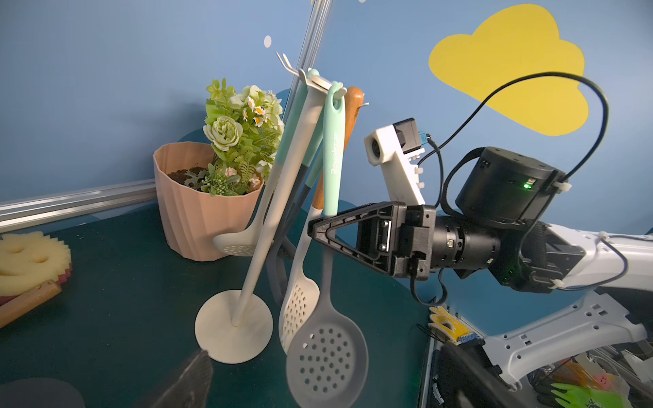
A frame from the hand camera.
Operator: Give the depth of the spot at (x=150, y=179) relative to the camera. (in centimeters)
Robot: Approx. 50.6 centimeters.
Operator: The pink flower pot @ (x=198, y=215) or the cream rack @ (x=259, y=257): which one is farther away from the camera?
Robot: The pink flower pot.
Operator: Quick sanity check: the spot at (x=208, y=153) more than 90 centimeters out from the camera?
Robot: Nope.
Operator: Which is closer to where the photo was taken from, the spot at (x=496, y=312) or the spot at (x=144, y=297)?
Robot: The spot at (x=144, y=297).
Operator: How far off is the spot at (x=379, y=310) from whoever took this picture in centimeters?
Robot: Approx. 61.2 centimeters.
